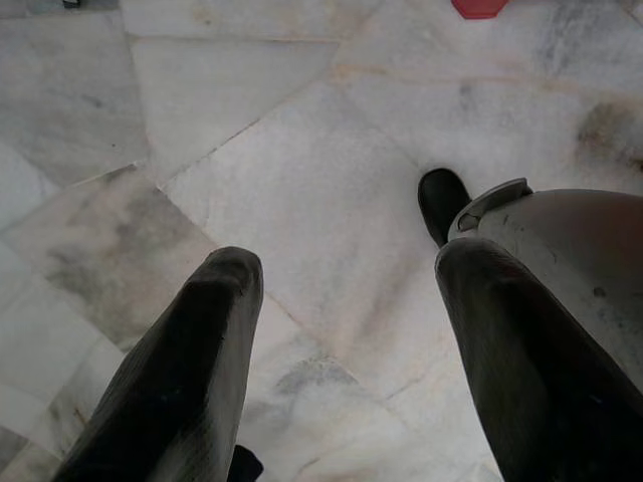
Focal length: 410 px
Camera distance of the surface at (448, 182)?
The surface at (448, 182) has a depth from the camera of 59.4 cm.
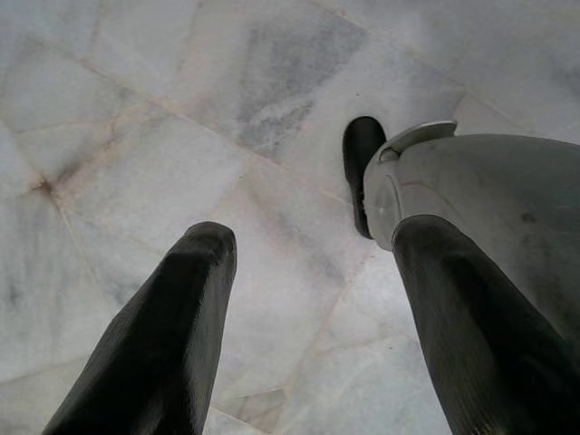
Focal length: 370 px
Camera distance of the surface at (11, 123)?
The surface at (11, 123) has a depth from the camera of 60.4 cm.
